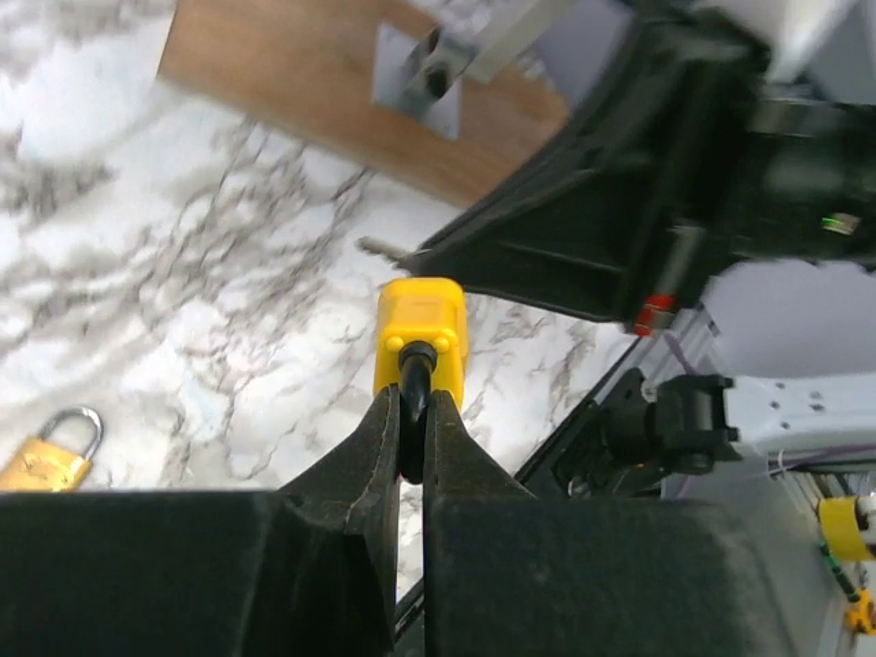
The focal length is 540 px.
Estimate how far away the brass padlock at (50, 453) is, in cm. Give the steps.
Actual size ~ 3.6 cm
Endpoints: (34, 437), (79, 483)
Apparent size = sqrt((79 - 34)**2 + (483 - 437)**2) = 64 px
Distance from the camera = focal length * actual size / apparent size = 540 * 3.6 / 64 = 30.4 cm
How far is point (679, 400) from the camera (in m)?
0.50
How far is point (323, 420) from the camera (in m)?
0.41
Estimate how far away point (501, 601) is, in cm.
3.1
